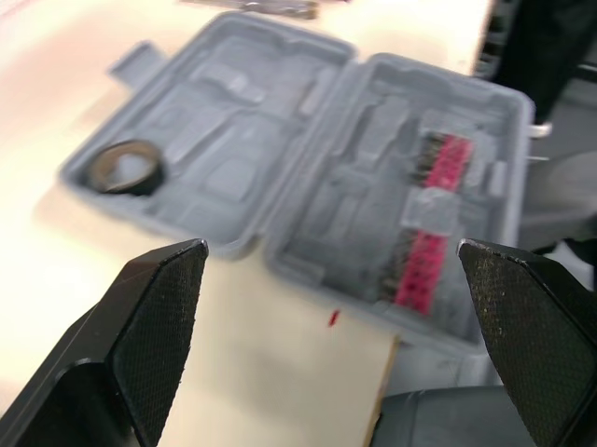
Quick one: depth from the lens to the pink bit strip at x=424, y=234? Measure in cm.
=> roughly 19.7 cm
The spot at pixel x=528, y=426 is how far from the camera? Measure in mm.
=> roughly 69 mm
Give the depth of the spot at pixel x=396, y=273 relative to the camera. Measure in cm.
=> roughly 19.1 cm
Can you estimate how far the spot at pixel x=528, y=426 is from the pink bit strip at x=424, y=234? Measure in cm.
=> roughly 13.5 cm
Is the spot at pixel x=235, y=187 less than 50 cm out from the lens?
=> yes
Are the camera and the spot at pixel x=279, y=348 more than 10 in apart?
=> no
